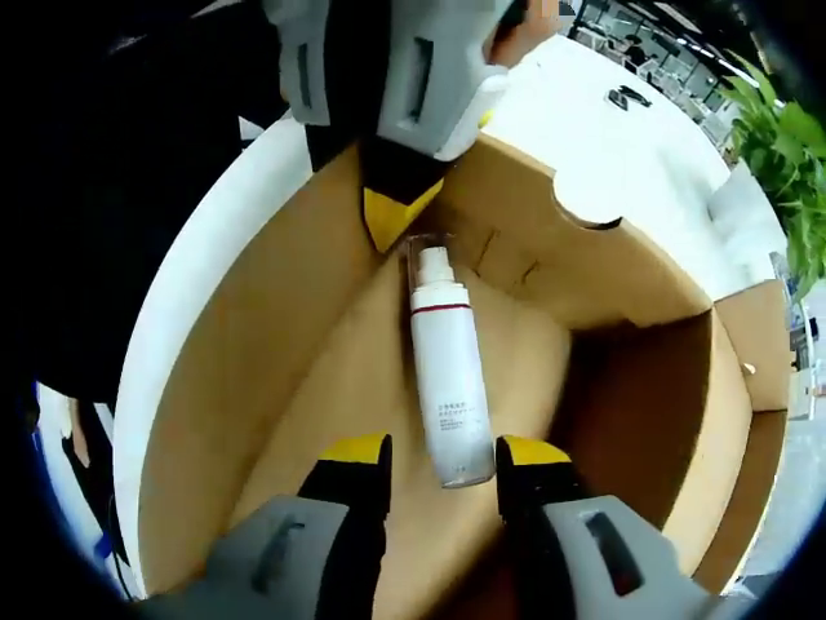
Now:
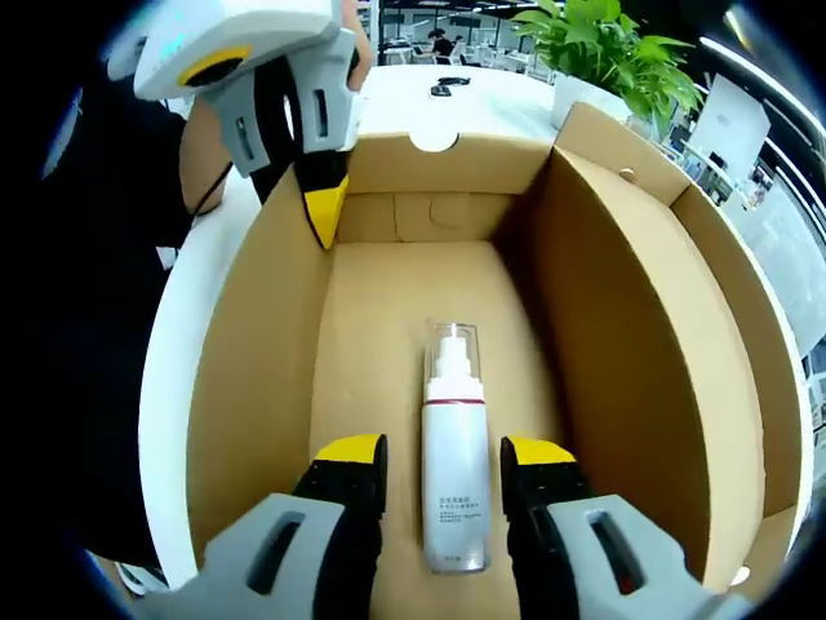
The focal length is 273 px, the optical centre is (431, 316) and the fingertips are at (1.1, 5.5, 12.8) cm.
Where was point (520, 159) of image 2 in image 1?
[666, 297]
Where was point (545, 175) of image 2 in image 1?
[678, 326]
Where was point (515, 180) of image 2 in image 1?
[643, 309]
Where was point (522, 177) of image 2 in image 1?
[652, 312]
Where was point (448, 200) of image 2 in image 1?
[554, 275]
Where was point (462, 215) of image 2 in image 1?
[559, 295]
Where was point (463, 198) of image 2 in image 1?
[572, 283]
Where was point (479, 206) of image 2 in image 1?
[583, 299]
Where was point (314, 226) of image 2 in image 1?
[368, 227]
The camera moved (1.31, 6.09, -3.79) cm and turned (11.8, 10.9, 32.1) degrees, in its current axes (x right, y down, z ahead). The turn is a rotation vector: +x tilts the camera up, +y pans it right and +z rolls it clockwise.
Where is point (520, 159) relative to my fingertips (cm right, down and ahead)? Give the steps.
Match in image 1: (666, 297)
Lens distortion: large, but it mostly cancels out here
Corrected for the turn = (666, 297) rotated by (-11.8, -10.9, -32.1) degrees = (560, 258)
Parallax in y = 258 - 159 = 99 px
Pixels from centre = 258 - 316 = -58 px
Depth = (focal length × move down - pixels from centre × move ahead) / parallax = (273 × 6.09 - (-58) × (-3.79)) / 99 = (1662.57 - 219.82) / 99 = 1442.75 / 99 = 14.6 cm
Right of the camera ≈ 5.6 cm
Down from the camera ≈ -10.0 cm
Offset = (right, down, depth) - fingertips = (5.6, -10.0, 14.6) - (1.1, 5.5, 12.8) = (4.5, -15.5, 1.8) cm
Between the fingers? no
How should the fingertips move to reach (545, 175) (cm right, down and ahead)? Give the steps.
Match in image 1: (678, 326)
Lens distortion: large, but it mostly cancels out here
Corrected for the turn = (678, 326) rotated by (-11.8, -10.9, -32.1) degrees = (583, 273)
Parallax in y = 273 - 175 = 98 px
Pixels from centre = 273 - 316 = -43 px
Depth = (focal length × move down - pixels from centre × move ahead) / parallax = (273 × 6.09 - (-43) × (-3.79)) / 98 = (1662.57 - 162.97) / 98 = 1499.6 / 98 = 15.3 cm
Right of the camera ≈ 7.6 cm
Down from the camera ≈ -9.4 cm
Offset = (right, down, depth) - fingertips = (7.6, -9.4, 15.3) - (1.1, 5.5, 12.8) = (6.5, -14.9, 2.5) cm
Between the fingers? no
